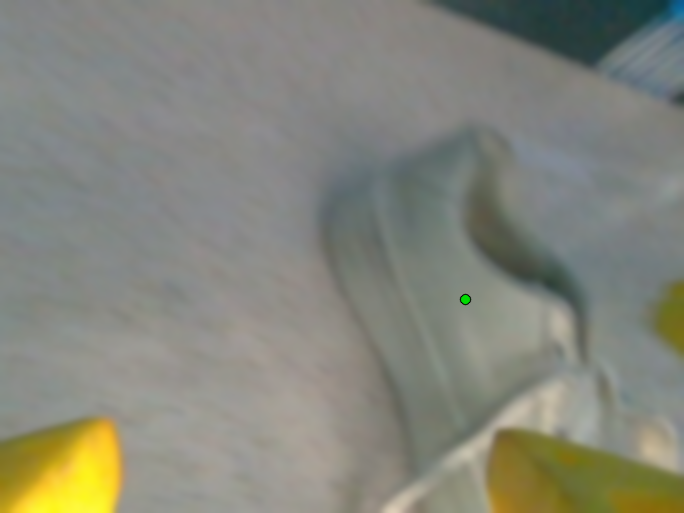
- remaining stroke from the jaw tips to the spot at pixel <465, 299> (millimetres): 131
